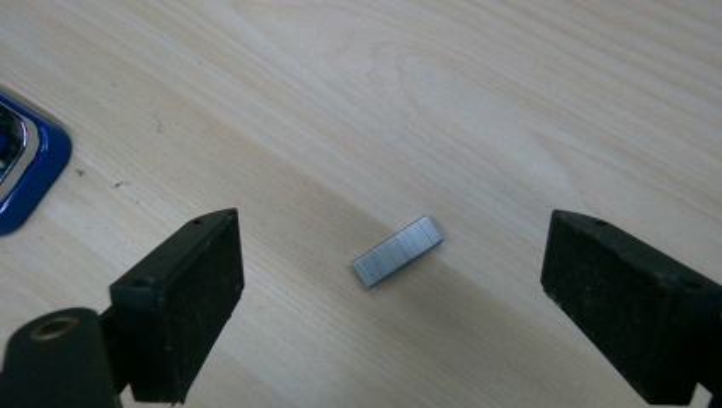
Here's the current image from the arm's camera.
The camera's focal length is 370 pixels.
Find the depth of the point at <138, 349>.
About 2.5 inches.
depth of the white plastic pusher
I can't find the white plastic pusher in this picture.
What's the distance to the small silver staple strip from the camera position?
Somewhere near 5.8 inches.
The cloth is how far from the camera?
I can't spot any cloth.
